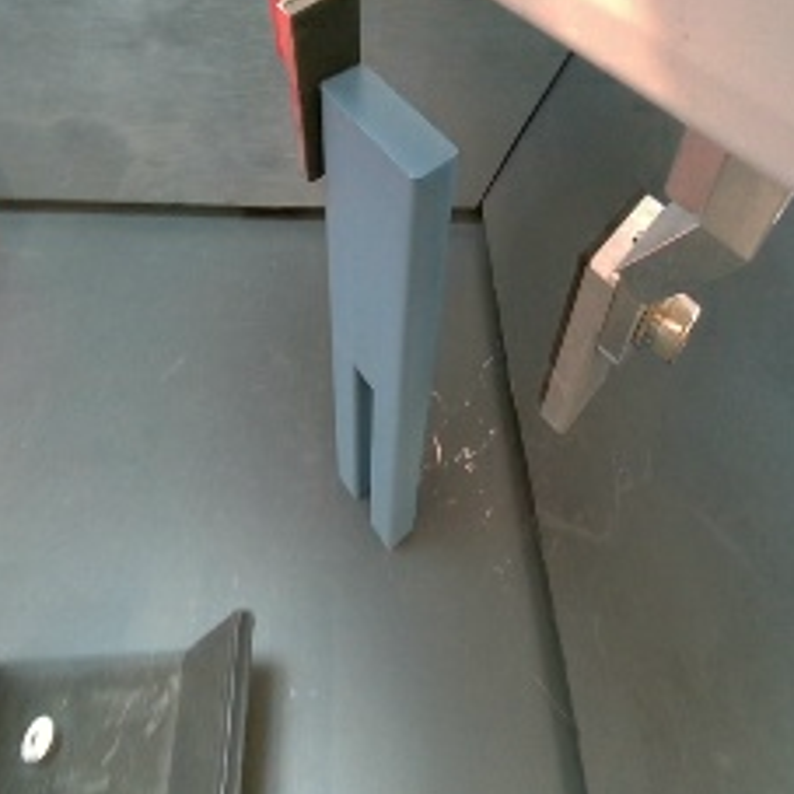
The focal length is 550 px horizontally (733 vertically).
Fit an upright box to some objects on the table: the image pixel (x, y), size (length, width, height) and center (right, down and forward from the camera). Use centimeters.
1. blue rectangular block: [390, 176]; [4.0, 1.5, 14.9]; [-0.6, -0.9, 19.6] cm

